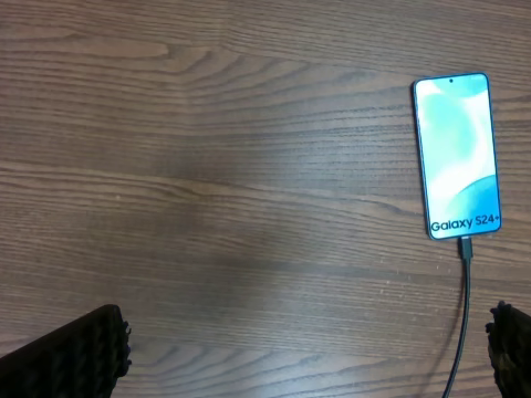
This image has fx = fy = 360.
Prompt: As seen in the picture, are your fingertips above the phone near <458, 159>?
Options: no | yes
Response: no

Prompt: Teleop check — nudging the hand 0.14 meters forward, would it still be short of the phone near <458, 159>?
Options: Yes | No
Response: Yes

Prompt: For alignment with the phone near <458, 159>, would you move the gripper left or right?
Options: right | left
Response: right

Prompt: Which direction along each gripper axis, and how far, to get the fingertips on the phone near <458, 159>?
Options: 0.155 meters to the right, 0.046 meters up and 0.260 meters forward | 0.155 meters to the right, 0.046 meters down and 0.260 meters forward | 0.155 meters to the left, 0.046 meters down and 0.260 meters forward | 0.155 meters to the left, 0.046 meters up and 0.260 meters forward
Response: 0.155 meters to the right, 0.046 meters down and 0.260 meters forward

